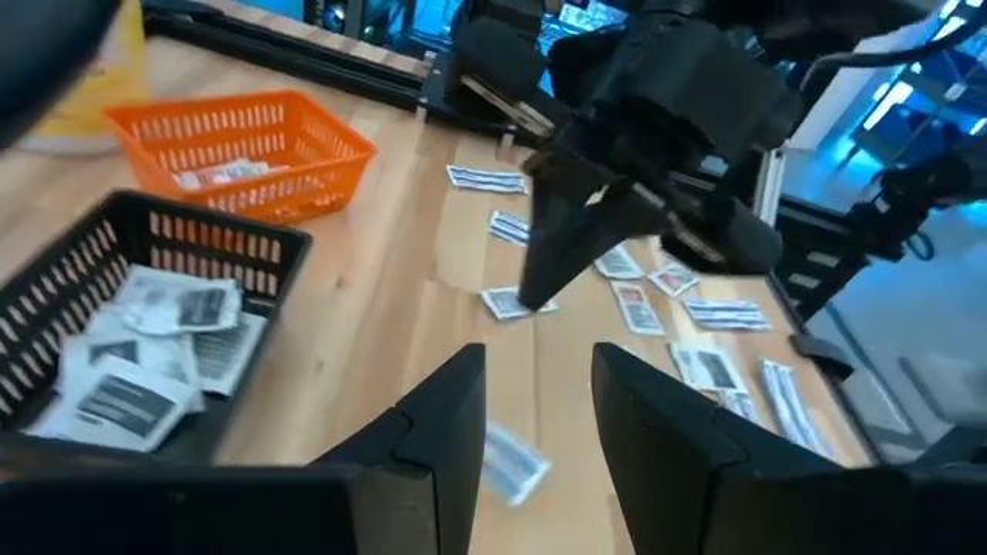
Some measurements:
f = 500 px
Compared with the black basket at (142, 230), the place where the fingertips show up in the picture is lower.
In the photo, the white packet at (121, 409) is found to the left of the gripper.
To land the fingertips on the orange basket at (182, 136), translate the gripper 25.1 cm to the left, 3.1 cm up and 29.6 cm forward.
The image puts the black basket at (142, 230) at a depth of 29.3 cm.
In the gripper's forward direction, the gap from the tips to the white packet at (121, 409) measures 10.4 cm.
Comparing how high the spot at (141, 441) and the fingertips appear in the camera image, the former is lower.
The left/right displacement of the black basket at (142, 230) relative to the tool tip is 22.1 cm to the left.
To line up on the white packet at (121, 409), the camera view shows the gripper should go down.
